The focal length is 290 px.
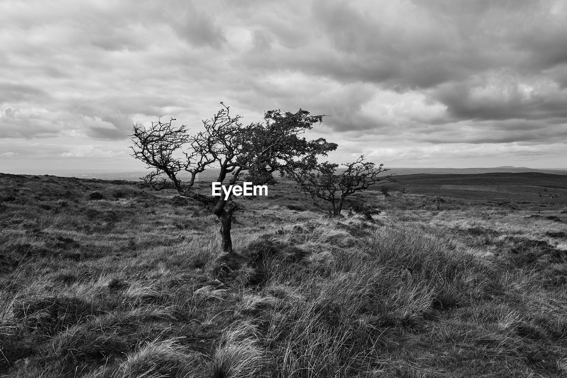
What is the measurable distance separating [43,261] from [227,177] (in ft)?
23.4

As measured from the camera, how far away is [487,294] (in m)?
6.70

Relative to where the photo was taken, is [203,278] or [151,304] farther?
[203,278]

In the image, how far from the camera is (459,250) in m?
9.50

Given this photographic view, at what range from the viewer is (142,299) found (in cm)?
547

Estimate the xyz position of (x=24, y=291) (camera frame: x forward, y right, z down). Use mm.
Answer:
(5273, -4798, 1893)

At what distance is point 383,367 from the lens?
4.07 m

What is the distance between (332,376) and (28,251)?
12.8m

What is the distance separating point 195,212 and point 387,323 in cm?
2343

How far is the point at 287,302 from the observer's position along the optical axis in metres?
5.47

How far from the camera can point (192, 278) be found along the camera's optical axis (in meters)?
6.98

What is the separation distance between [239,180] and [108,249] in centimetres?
792

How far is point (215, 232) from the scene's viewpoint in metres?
17.6

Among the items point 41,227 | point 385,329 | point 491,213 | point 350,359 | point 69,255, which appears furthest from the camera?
point 491,213

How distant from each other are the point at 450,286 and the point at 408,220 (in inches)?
1060

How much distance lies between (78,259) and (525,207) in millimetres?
56738

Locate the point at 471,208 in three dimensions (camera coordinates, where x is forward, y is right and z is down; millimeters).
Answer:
(42500, 28101, 2906)

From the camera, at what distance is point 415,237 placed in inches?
383

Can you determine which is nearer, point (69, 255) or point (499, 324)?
point (499, 324)

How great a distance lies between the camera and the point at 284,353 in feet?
13.7

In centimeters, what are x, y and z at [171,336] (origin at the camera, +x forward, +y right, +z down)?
(428, -169, 221)

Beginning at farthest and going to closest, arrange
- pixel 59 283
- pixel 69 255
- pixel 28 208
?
1. pixel 28 208
2. pixel 69 255
3. pixel 59 283

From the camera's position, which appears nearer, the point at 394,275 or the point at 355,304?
the point at 355,304
